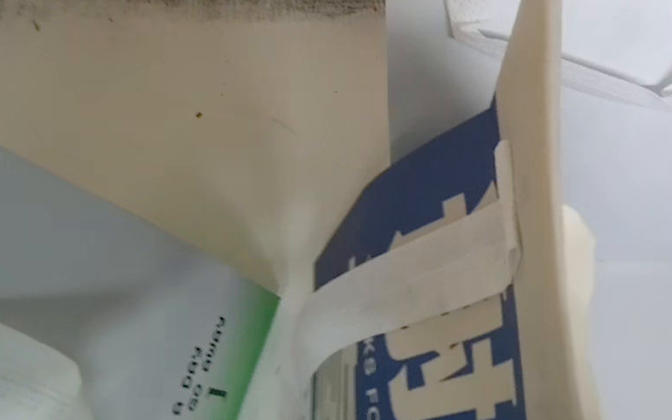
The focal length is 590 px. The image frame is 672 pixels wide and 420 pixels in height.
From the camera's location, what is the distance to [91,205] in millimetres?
211

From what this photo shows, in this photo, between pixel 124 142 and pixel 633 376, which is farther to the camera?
pixel 124 142

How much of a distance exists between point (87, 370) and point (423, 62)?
0.516ft

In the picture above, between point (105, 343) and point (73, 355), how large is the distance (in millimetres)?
14

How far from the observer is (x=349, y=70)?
0.405 m

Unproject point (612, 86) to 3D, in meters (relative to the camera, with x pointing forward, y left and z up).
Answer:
(0.251, -0.129, 0.054)

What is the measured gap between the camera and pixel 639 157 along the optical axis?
276 mm

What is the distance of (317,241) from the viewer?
0.368 metres

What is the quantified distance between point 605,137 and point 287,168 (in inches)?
7.71

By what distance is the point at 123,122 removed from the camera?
410mm

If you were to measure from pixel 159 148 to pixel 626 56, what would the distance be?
0.281 metres

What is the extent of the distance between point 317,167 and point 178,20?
136 millimetres

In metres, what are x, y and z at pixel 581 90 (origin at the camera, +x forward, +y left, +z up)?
(0.255, -0.114, 0.053)

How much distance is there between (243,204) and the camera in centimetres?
38.2

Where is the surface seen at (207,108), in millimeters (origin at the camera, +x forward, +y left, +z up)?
(407, 73, 61)

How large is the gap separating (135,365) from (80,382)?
0.030m

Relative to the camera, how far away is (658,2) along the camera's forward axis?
21.6 centimetres

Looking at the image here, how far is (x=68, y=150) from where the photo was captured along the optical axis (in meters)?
0.407

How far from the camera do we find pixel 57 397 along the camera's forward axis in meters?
0.209
